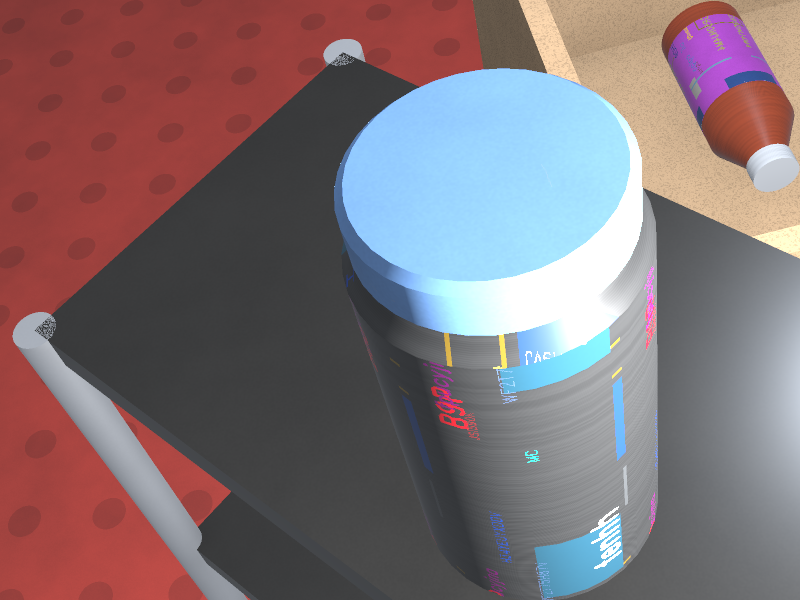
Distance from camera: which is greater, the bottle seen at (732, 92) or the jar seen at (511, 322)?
the bottle
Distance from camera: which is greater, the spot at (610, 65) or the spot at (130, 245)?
the spot at (610, 65)
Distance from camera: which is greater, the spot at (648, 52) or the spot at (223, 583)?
the spot at (648, 52)
